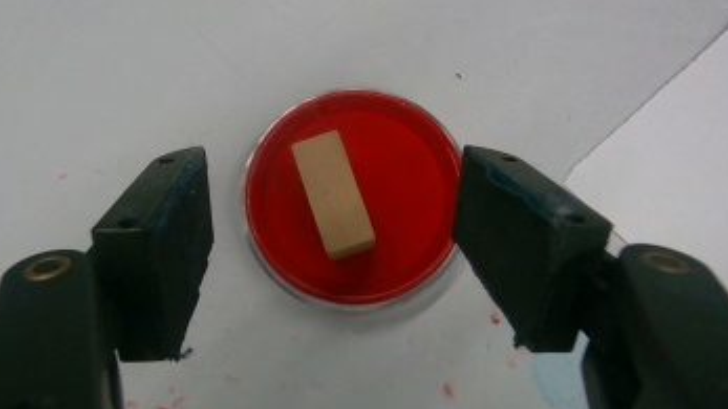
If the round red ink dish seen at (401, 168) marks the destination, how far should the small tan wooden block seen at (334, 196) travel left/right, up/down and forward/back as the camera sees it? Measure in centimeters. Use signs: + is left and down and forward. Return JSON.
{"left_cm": -2.5, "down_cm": -1.0, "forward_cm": 2.5}
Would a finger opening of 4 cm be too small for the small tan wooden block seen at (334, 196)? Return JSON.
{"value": false}
